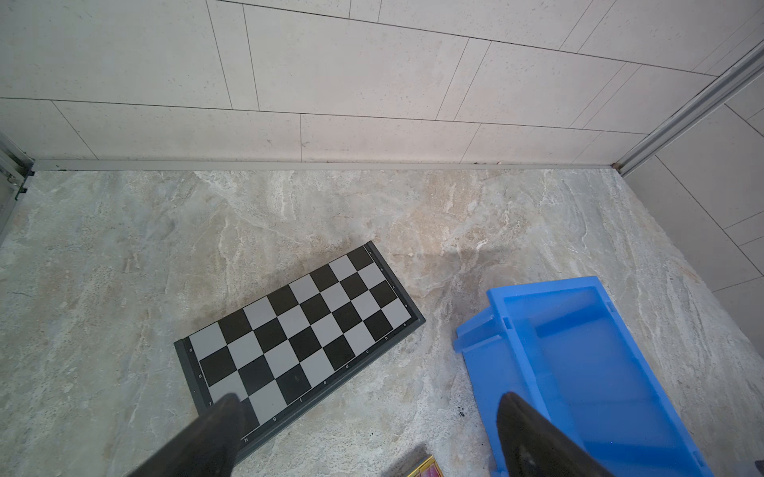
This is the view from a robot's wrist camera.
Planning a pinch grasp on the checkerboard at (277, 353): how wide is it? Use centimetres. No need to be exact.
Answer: 12 centimetres
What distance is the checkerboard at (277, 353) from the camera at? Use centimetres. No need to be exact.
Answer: 28 centimetres
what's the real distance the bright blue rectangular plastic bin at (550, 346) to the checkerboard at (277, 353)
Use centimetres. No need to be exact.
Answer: 36 centimetres
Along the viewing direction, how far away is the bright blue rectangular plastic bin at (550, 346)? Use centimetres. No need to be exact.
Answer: 37 centimetres
